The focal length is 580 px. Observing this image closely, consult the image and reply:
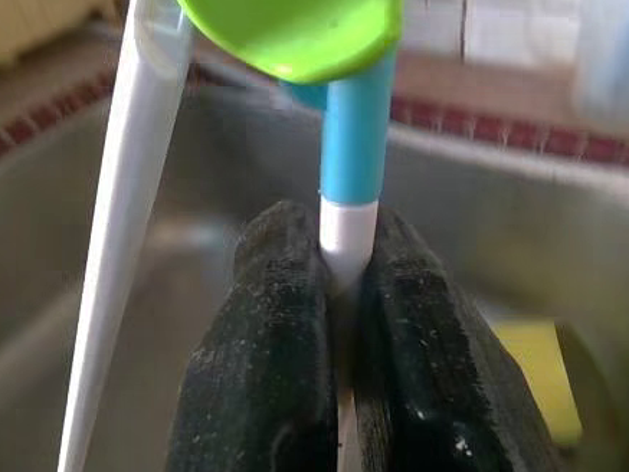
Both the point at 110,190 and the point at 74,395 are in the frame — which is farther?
the point at 74,395

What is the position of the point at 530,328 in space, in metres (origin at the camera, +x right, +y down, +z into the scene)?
(0.130, 0.055, 0.361)

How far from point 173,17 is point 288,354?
0.040 metres

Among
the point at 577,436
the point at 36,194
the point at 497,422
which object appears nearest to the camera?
the point at 497,422

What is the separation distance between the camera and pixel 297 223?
86 mm

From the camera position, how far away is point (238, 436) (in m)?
0.056

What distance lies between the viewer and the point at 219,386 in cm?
6.0

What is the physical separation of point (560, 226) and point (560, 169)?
3.5 cm

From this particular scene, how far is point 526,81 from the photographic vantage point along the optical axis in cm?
35.0

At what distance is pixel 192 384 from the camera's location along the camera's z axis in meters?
0.063

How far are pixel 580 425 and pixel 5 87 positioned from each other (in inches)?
17.28

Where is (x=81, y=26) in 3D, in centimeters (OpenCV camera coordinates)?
(-19.8, -17.8, 47.3)

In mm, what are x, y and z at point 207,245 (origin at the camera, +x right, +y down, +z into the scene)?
(-88, 7, 478)

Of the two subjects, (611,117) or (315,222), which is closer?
(315,222)

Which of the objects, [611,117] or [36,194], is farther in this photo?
[36,194]

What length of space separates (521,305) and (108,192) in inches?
13.03

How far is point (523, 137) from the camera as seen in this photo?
31.0cm

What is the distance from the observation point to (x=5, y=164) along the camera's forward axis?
14.65 inches

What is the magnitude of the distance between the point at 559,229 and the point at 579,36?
101mm

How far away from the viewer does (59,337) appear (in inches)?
16.93

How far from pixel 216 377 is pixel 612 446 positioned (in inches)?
12.13

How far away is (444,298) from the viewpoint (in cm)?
7.1

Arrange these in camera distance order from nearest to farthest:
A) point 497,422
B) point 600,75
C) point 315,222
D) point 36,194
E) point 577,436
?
point 497,422
point 315,222
point 600,75
point 577,436
point 36,194
